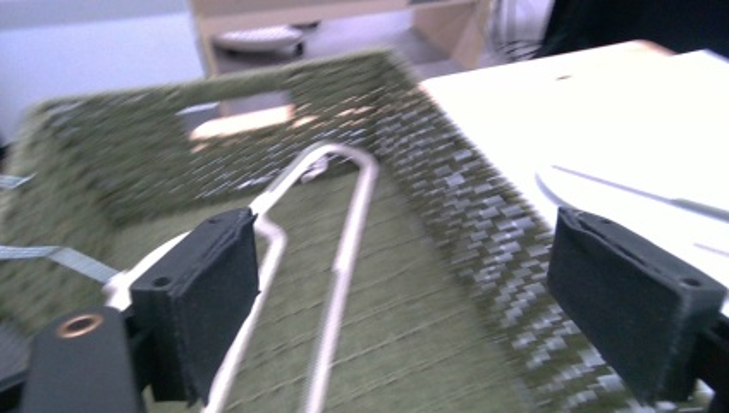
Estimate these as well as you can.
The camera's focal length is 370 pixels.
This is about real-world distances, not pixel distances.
Pixel (x=117, y=322) and pixel (x=709, y=228) sit about 46.4 centimeters from each other.
Along the camera's viewing axis, pixel (x=196, y=255) is 7.3 centimeters out.
The Euclidean distance from pixel (x=612, y=305) to pixel (x=196, y=255) measures 8.6 centimeters.
Pixel (x=511, y=110) has a depth from the camera of 47.2 centimeters.
Of pixel (x=556, y=86) and pixel (x=117, y=322), the more remote from the camera is pixel (x=556, y=86).
Along the camera's viewing axis, pixel (x=442, y=305) is 27.8 centimeters out.
